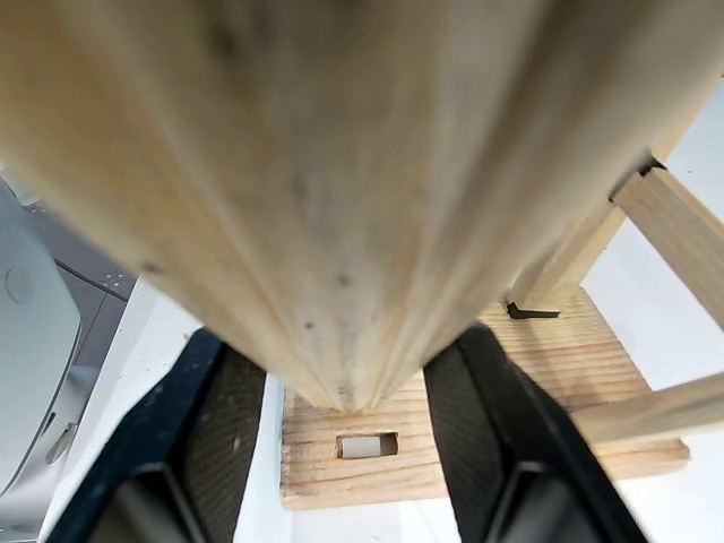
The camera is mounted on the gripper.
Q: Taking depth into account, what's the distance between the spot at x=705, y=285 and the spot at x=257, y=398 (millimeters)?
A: 177
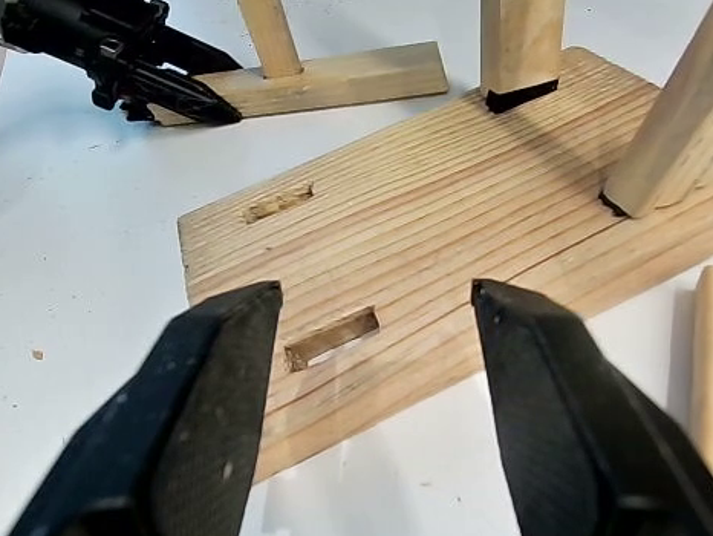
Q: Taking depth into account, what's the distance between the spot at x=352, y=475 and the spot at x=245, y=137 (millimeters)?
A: 236
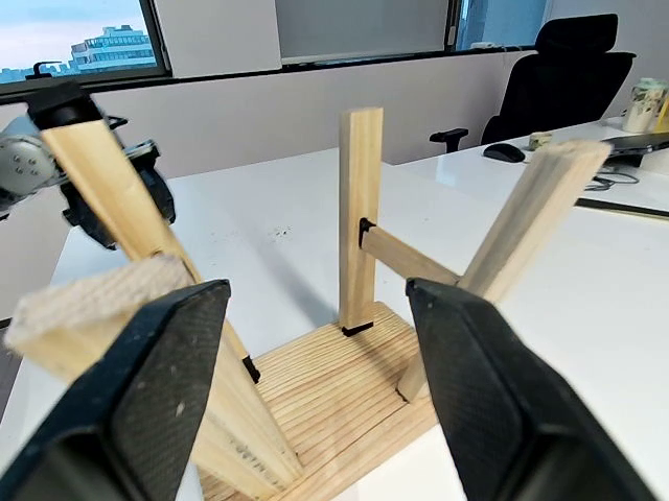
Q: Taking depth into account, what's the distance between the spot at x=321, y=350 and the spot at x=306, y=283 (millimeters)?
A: 145
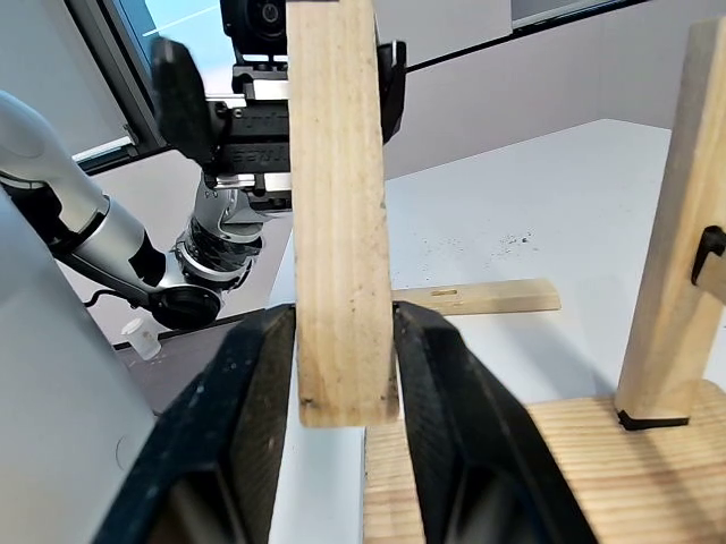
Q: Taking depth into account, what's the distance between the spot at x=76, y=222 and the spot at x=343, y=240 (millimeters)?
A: 325
